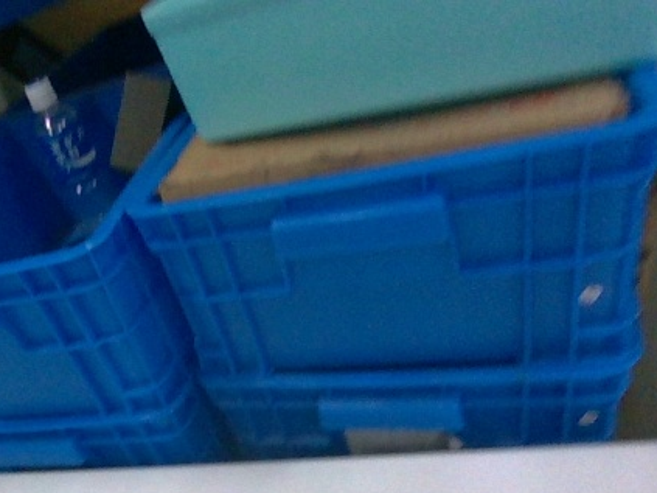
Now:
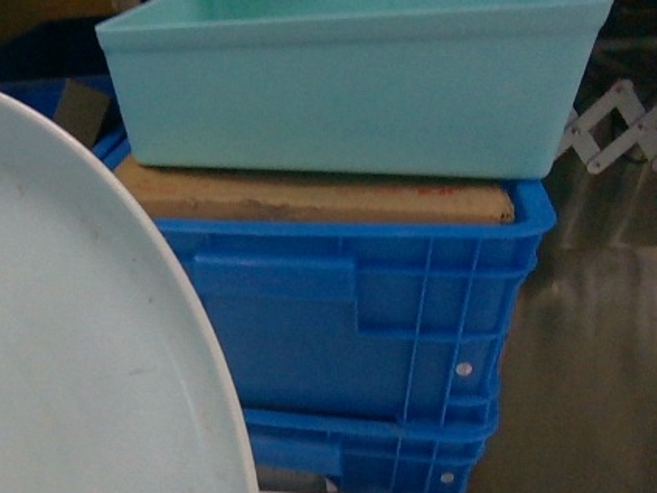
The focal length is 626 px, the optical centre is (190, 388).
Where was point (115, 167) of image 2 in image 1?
[182, 152]
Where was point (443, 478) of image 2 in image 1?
[584, 419]
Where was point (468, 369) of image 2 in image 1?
[595, 293]
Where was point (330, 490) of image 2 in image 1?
[453, 446]
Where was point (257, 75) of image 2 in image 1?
[310, 21]
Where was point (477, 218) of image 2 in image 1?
[583, 121]
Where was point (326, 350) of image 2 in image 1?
[428, 298]
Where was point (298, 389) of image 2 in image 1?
[404, 344]
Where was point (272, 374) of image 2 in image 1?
[373, 332]
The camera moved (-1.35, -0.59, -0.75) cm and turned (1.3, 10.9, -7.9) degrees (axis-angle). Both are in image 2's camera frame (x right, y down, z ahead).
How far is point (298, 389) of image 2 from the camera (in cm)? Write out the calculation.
Same point in image 1: (404, 344)
Lens distortion: small
With the camera's turn undone = (404, 344) rotated by (-1.3, -10.9, 7.9) degrees = (281, 380)
Parallax in x = 281 - 298 = -17 px
Pixels from centre = 281 - 190 = 91 px
Depth = (focal length * move right - pixels from centre * move ahead) / parallax = (626 * (-1.35) - 91 * (-0.75)) / (-17) = (-845.1 - (-68.25)) / (-17) = -776.85 / (-17) = 45.7 cm
